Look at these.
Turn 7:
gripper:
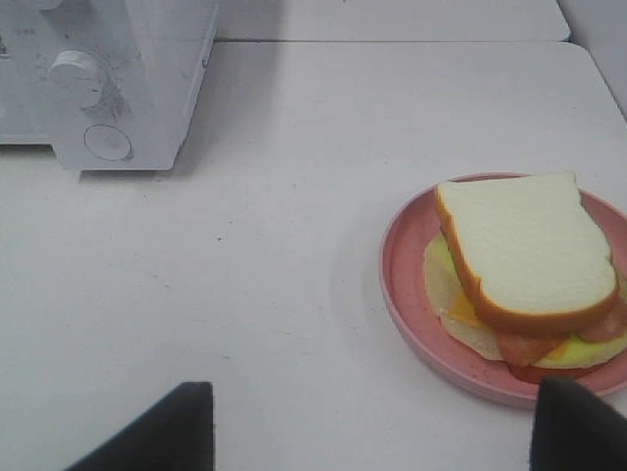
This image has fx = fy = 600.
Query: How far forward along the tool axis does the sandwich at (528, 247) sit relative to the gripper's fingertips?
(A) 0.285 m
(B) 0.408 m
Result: (A) 0.285 m
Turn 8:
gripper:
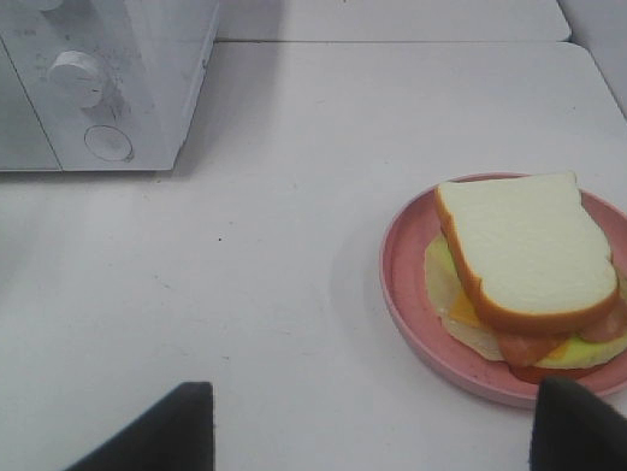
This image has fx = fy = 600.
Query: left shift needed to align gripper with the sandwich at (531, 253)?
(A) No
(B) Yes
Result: (A) No
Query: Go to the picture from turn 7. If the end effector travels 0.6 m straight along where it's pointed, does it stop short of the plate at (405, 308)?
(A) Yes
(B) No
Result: (B) No
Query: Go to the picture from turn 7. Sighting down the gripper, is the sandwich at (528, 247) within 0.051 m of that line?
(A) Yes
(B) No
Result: (B) No
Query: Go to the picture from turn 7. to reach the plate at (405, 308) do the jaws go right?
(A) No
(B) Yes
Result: (B) Yes
